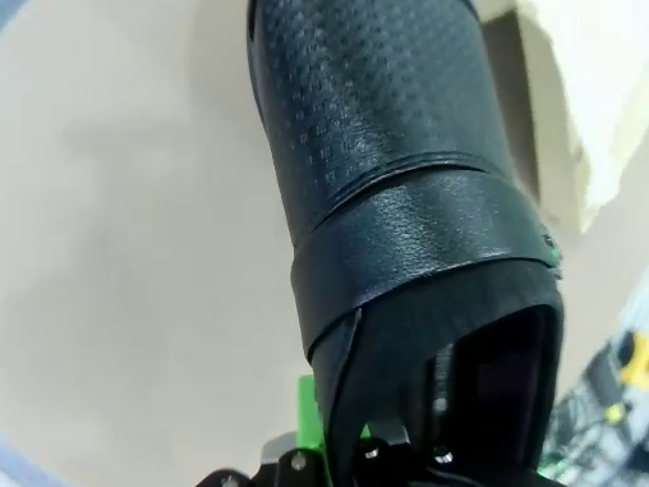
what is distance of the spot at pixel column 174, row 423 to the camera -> ~32.2 cm
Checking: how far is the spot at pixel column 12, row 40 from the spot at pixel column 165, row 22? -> ~10.8 cm
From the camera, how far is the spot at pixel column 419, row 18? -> ~11.1 cm
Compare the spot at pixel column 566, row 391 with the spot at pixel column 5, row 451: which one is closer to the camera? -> the spot at pixel column 5, row 451
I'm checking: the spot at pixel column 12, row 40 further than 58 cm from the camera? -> no
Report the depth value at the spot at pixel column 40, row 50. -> ~24.7 cm
